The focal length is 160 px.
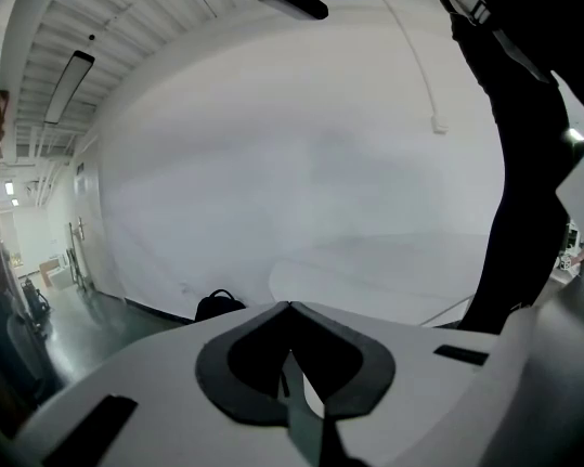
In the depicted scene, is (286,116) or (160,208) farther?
(160,208)

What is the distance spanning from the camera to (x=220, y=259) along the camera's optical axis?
0.99 meters

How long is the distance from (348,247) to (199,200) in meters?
0.90

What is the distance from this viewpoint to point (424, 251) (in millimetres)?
696

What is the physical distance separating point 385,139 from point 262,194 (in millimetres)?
676

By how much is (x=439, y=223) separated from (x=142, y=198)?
6.627 ft

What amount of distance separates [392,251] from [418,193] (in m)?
0.32

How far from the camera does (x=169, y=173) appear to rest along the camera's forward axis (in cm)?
91.9

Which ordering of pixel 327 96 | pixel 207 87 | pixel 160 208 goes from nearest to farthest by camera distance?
pixel 327 96 < pixel 207 87 < pixel 160 208

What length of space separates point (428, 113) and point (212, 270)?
1.57 metres

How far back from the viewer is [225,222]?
919mm

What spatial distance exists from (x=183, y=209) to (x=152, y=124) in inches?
29.79

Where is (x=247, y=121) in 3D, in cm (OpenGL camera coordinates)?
(-24.0, 59.8, -75.0)

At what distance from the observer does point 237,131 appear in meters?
0.77

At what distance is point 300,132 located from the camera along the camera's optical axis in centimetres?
71.9

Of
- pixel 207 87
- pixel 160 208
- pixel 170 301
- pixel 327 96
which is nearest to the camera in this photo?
pixel 327 96

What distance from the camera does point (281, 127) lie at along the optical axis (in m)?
0.73

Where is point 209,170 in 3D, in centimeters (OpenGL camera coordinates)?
(-48.5, 36.5, -85.8)

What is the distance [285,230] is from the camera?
86.0cm

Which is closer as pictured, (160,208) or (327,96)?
(327,96)

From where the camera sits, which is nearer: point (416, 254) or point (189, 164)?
point (416, 254)

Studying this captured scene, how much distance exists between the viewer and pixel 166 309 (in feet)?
4.31

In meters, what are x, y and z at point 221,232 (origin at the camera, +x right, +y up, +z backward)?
(-0.424, 0.003, -0.941)
